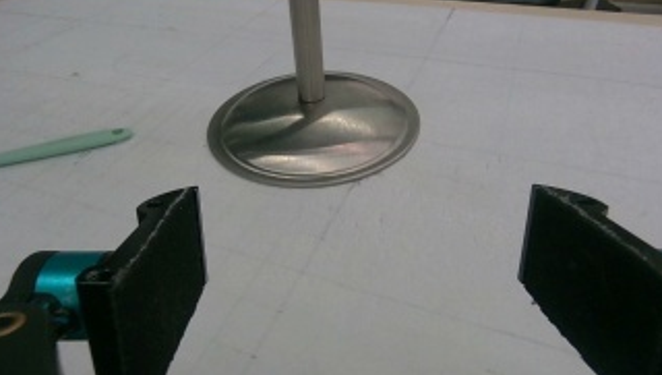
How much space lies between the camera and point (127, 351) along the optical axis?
0.067m

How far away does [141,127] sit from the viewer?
325 millimetres

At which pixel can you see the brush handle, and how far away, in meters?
[44, 152], 0.299 meters

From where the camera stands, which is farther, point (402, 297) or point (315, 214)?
point (315, 214)

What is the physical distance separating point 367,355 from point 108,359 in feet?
0.429

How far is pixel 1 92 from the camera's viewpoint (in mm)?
383

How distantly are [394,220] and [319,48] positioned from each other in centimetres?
12.1

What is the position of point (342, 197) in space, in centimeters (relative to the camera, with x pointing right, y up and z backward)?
(0.6, -0.6, -25.5)

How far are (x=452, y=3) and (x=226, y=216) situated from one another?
14.92 inches

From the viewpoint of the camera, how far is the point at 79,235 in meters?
0.240

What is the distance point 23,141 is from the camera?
1.043 ft

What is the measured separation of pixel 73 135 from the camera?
0.322m

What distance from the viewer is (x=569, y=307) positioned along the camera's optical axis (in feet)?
0.288

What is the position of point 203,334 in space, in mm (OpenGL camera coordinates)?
(-55, -63, -190)

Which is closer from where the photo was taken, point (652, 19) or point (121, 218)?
point (121, 218)

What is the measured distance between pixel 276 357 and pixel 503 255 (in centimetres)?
11.7

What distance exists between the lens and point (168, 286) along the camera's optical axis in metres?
0.082

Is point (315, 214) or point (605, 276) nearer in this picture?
point (605, 276)
